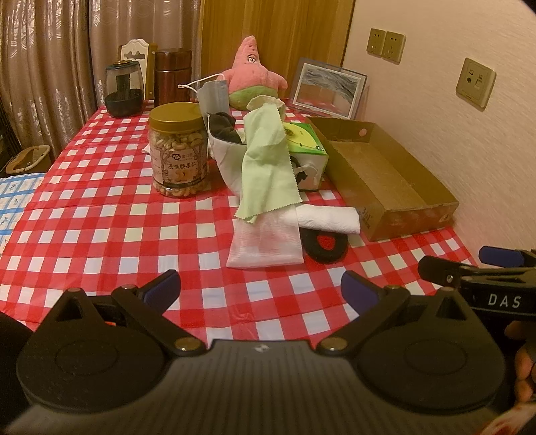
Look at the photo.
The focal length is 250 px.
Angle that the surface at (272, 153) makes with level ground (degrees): 75 deg
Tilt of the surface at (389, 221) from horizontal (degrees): 90 deg
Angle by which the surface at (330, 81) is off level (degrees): 72 deg
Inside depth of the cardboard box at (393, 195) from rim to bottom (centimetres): 6.6 centimetres
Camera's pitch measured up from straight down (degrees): 46 deg
